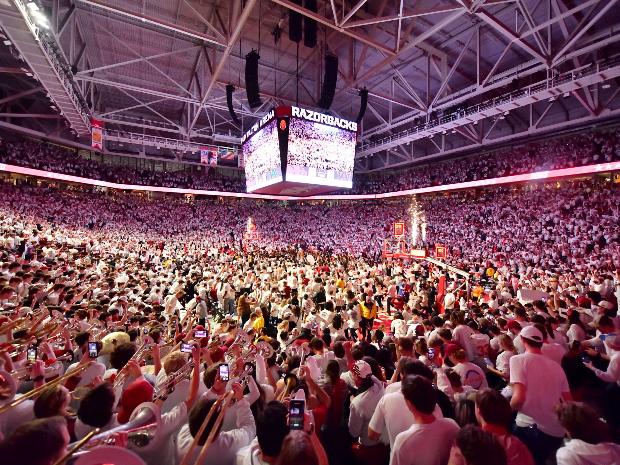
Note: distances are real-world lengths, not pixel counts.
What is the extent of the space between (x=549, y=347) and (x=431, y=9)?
335 inches

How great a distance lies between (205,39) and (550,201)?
19102 millimetres

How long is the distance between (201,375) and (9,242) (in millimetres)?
12073

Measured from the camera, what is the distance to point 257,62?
10978 millimetres

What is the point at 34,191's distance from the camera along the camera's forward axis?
19.9 m

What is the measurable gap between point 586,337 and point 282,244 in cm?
2427

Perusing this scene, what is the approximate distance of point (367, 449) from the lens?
100 inches

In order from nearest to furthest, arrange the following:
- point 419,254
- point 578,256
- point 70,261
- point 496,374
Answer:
point 496,374 → point 70,261 → point 578,256 → point 419,254

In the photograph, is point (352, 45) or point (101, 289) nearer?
point (101, 289)

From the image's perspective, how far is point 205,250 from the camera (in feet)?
66.8

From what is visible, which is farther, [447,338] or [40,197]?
[40,197]

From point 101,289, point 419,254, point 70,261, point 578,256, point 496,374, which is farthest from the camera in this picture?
point 419,254

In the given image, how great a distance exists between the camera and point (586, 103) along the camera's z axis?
15.3 meters

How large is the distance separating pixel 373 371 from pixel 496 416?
1.37 meters

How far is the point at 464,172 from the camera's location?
23166 mm

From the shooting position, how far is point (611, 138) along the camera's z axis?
16.1 metres

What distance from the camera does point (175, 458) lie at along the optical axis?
198cm

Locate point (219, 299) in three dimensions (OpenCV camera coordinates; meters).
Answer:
(-2.81, 2.05, 9.25)

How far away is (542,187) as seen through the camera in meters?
19.1

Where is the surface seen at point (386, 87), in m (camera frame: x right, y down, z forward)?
(4.43, -8.49, 17.94)

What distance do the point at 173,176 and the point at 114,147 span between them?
551cm

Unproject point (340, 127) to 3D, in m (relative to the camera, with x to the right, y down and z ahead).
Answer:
(1.28, -4.44, 12.85)

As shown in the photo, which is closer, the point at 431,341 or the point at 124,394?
the point at 124,394
